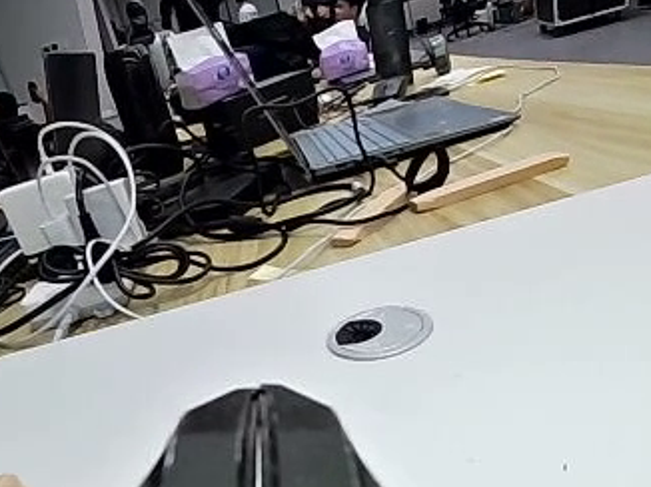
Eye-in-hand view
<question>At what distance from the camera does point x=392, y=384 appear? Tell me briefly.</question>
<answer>Roughly 27.9 cm.</answer>
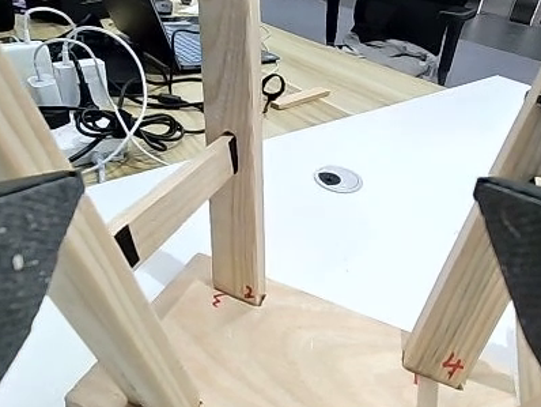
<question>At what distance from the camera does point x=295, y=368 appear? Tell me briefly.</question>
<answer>Roughly 26.9 cm.</answer>
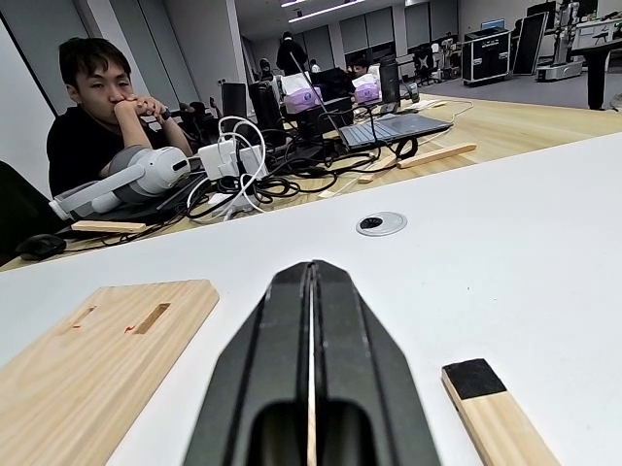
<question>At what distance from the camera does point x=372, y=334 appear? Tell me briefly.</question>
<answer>Roughly 6.7 cm.</answer>
